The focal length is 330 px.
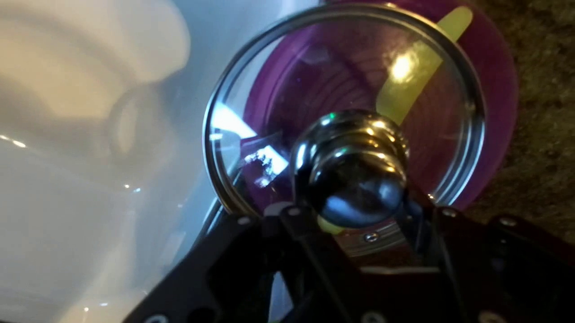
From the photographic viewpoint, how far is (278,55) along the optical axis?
0.166m

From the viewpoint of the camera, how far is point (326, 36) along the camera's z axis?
161mm

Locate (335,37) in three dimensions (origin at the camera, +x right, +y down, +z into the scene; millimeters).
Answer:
(23, -62, 162)

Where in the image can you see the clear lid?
(345, 101)

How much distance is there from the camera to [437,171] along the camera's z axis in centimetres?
19.4

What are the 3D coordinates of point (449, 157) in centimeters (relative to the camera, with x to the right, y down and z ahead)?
(9.2, -0.3, 19.0)

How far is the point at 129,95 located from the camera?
40.8cm

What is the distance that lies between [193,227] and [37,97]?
0.285 meters

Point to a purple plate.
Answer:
(499, 112)

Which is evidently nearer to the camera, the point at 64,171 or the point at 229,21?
the point at 229,21

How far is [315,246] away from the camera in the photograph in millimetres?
97

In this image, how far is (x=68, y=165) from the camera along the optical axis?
42.5 centimetres

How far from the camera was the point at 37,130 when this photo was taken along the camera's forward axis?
16.20 inches

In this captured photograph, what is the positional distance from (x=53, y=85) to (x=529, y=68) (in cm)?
48.3

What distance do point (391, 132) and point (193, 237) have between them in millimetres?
196

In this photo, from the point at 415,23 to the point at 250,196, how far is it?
125mm

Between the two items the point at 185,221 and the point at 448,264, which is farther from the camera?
the point at 185,221

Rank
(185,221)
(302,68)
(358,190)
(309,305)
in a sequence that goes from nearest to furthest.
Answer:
(309,305)
(358,190)
(302,68)
(185,221)

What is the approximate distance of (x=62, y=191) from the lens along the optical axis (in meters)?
0.427
